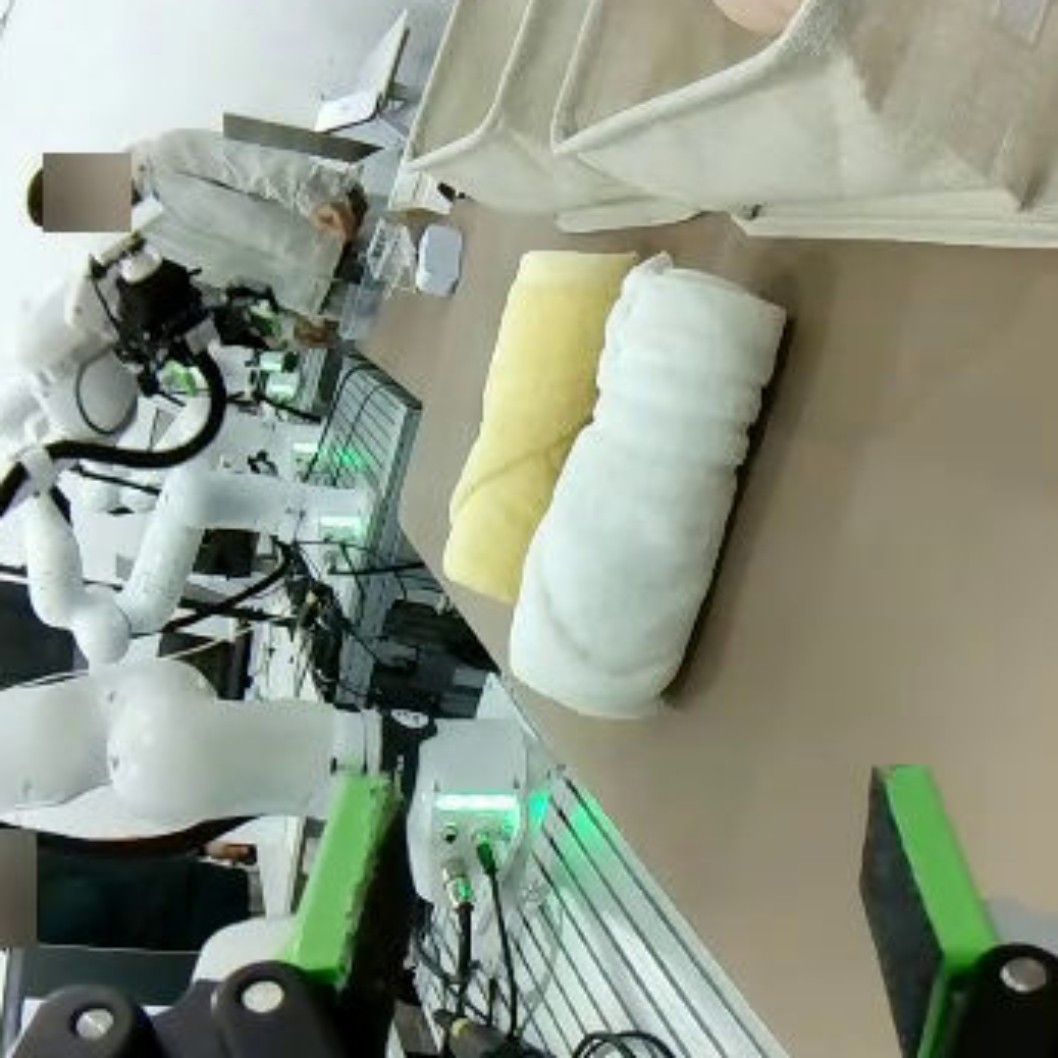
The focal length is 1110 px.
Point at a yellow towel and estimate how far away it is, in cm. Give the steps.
Position in the image: (539, 395)
Endpoints: (482, 591), (578, 256)
Size in the image = sqrt((578 - 482)^2 + (591 - 256)^2) = 348 px
Physical size: about 20.8 cm
Depth = focal length * physical size / size in the image = 1110 * 20.8 / 348 = 66.3 cm
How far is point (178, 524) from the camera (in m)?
1.92
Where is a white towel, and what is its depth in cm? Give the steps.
Position in the image: (622, 564)
Endpoints: (572, 705), (719, 280)
Size in the image = sqrt((719 - 572)^2 + (705 - 280)^2) = 450 px
Physical size: about 20.4 cm
Depth = focal length * physical size / size in the image = 1110 * 20.4 / 450 = 50.3 cm
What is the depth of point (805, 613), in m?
0.46
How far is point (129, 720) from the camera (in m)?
0.87
